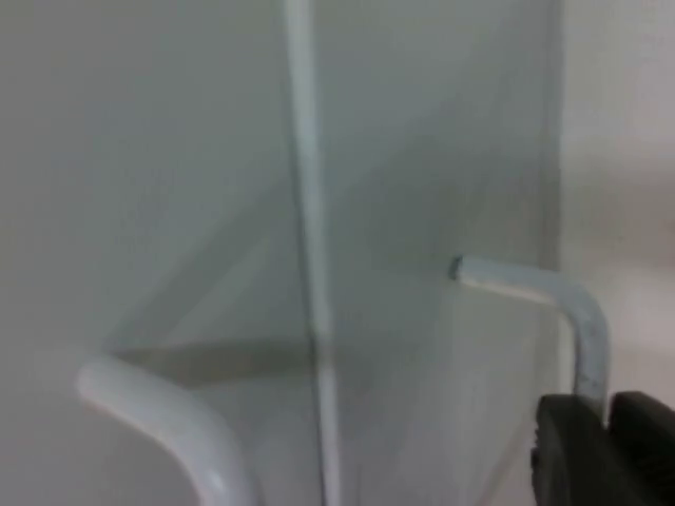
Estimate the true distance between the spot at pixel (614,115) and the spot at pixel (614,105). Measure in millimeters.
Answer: 2mm
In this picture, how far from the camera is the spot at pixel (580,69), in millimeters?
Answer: 148mm
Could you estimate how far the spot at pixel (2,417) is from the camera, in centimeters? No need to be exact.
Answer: 8cm
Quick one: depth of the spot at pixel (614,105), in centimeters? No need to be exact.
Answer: 15cm
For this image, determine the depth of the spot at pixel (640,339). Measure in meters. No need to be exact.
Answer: 0.15m
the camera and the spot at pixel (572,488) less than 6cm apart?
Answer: no
